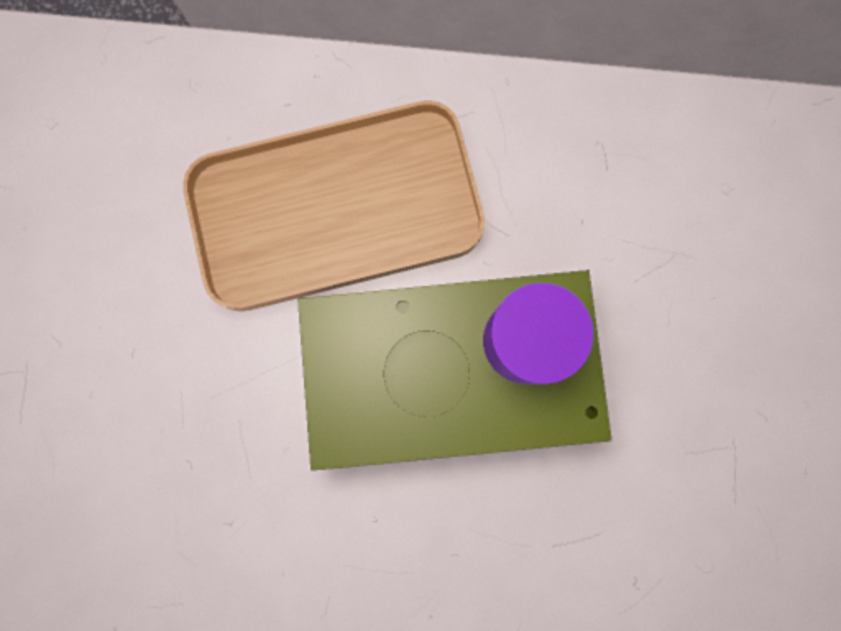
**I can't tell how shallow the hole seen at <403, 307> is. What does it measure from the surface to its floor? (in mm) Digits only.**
3

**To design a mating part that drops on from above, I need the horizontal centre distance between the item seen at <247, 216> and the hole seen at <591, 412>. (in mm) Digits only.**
175

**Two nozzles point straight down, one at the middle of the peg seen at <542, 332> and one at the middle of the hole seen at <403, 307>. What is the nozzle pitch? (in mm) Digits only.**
63

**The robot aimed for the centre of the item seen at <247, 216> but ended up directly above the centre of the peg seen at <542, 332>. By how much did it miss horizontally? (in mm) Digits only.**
129

